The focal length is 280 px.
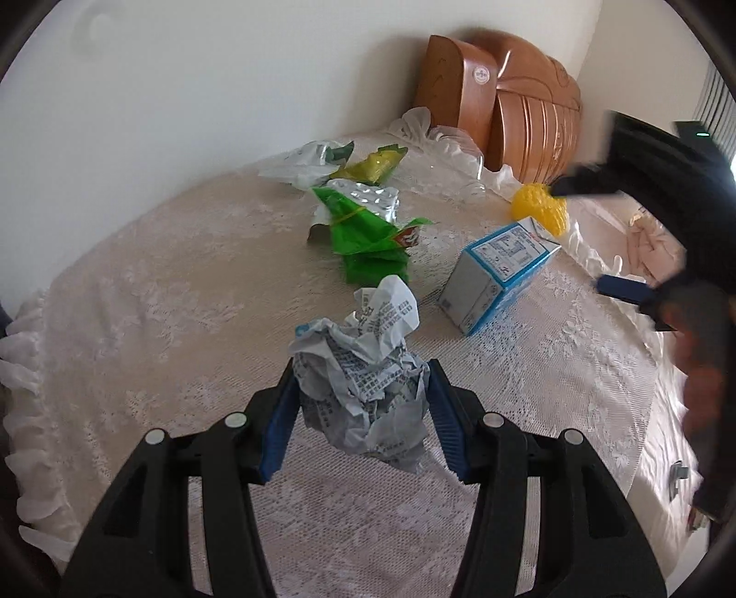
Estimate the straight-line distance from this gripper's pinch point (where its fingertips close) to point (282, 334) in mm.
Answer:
84

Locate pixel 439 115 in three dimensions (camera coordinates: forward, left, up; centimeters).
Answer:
(38.5, -12.8, 30.5)

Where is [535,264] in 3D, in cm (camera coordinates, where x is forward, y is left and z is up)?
(17.8, -12.6, 2.6)

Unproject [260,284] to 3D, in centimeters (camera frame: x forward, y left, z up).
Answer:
(21.5, 8.1, 1.2)

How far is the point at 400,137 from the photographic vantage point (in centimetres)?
41.1

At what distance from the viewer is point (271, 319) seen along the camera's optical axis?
199mm

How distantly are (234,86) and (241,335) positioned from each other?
28.6 cm

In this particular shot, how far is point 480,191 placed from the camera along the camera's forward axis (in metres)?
0.290

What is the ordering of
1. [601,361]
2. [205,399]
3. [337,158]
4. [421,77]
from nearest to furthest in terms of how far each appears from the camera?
[205,399] → [601,361] → [337,158] → [421,77]

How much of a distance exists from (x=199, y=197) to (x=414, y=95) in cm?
41.0

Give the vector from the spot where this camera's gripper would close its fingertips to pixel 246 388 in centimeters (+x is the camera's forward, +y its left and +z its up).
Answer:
(3.7, 7.5, -2.3)

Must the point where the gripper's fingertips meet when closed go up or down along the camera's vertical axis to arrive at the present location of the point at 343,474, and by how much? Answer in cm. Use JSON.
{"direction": "down", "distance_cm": 6.9}

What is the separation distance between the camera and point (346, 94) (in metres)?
0.343

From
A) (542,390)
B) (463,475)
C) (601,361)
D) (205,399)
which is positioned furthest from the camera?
(601,361)

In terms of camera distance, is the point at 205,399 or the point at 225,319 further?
the point at 225,319

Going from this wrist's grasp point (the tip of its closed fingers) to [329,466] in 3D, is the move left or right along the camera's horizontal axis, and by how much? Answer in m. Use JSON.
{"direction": "left", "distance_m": 0.020}

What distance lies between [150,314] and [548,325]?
0.355 metres

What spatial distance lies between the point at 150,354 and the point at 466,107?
52.3 cm

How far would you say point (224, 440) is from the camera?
0.064 m

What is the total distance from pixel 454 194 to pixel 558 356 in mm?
221

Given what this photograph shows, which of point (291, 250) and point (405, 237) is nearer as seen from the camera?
point (405, 237)

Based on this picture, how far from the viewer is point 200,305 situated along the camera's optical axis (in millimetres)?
198

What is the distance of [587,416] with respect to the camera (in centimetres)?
17.6

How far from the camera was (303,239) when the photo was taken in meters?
0.248

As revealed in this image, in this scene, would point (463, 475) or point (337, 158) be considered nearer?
point (463, 475)

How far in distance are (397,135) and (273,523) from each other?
516 millimetres

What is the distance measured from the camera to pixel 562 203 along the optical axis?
10.64 inches
